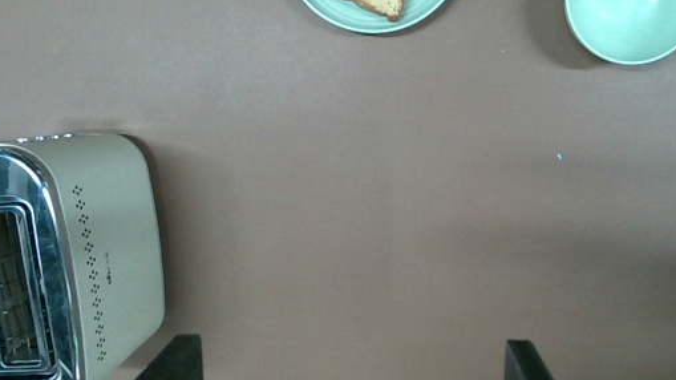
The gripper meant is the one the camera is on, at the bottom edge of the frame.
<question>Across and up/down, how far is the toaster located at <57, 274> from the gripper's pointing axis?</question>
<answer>Left by 274 millimeters, down by 49 millimeters.</answer>
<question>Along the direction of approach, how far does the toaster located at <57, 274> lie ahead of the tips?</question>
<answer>272 millimeters.</answer>
